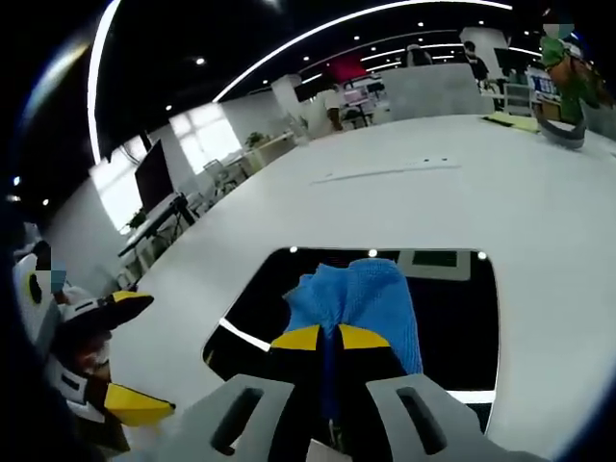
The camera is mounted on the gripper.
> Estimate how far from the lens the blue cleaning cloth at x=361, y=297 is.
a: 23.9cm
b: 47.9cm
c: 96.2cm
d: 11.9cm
d: 11.9cm
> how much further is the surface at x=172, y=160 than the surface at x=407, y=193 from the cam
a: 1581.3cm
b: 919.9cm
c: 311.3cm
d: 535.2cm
c: 311.3cm
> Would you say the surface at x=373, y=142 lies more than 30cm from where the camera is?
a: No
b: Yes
b: Yes
